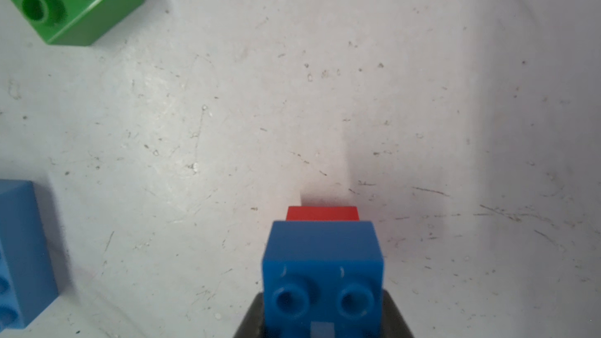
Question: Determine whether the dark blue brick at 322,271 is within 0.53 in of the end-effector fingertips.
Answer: Nope

